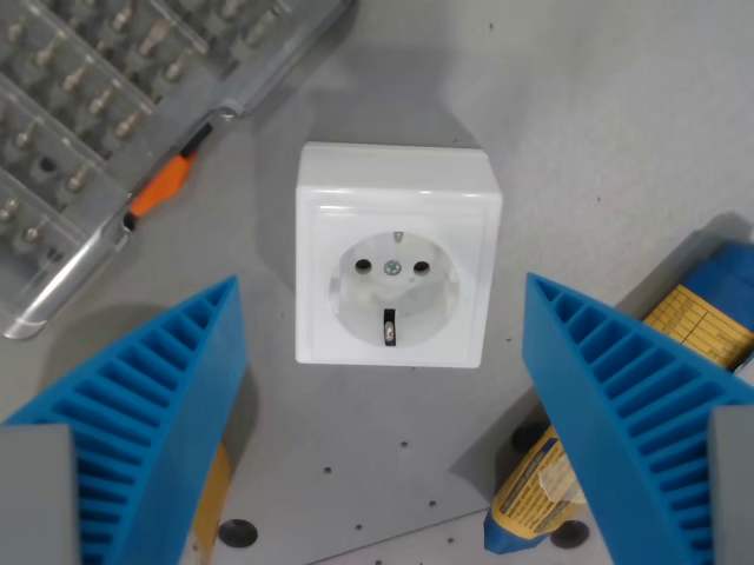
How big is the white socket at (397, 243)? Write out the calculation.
Actual size ≈ 7.3 cm
Edge pixels: (394, 365), (400, 147)
Size in pixels = √((400 − 394)² + (365 − 147)²) = 218 px
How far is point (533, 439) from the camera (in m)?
0.308
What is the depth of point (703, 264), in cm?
26.7
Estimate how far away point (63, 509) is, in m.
0.085
